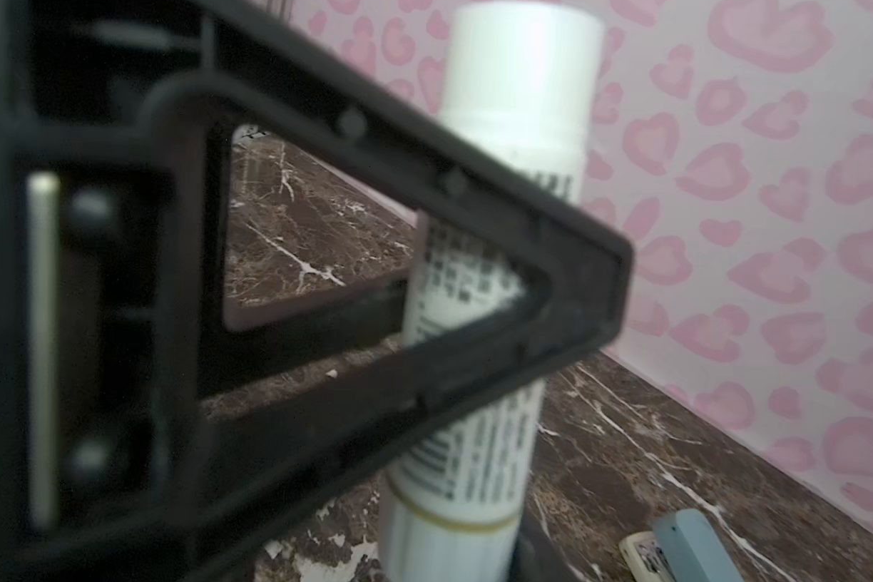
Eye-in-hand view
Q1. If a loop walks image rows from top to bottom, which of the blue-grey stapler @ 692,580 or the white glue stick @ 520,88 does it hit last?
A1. the blue-grey stapler

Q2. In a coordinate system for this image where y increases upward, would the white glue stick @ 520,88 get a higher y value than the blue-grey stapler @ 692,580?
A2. yes

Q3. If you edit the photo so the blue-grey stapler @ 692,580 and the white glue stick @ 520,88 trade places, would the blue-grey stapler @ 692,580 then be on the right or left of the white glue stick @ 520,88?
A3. left

